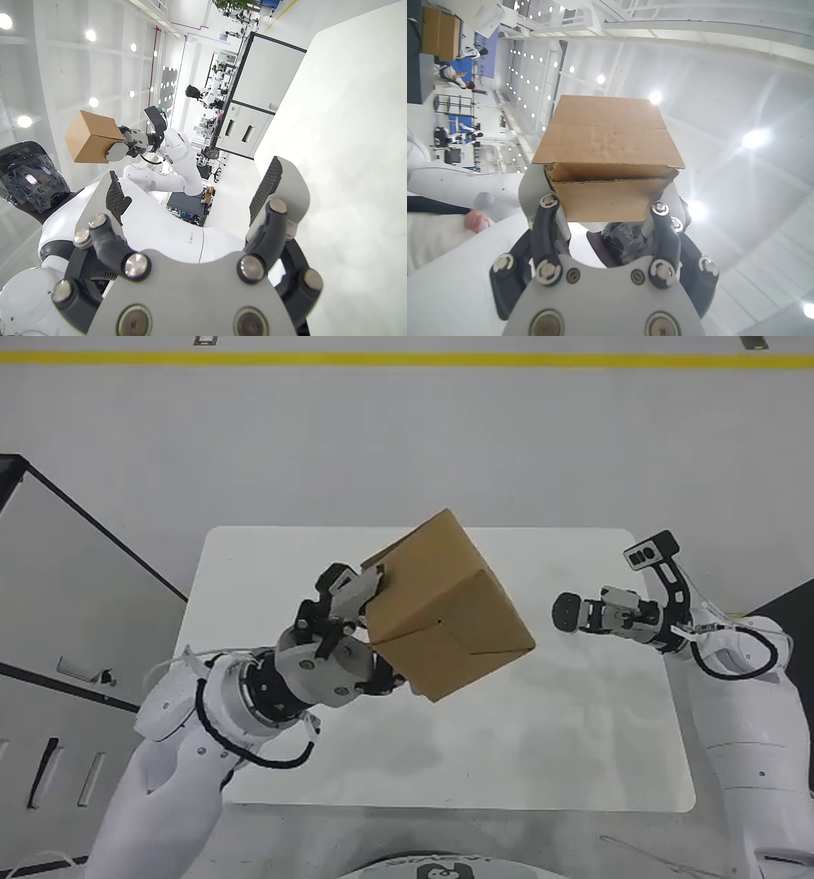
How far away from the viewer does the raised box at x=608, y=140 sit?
Around 0.09 m
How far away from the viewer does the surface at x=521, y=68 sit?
Around 7.07 m
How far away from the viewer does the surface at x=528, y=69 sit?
Around 7.10 m
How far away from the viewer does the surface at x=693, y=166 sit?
Around 4.41 m
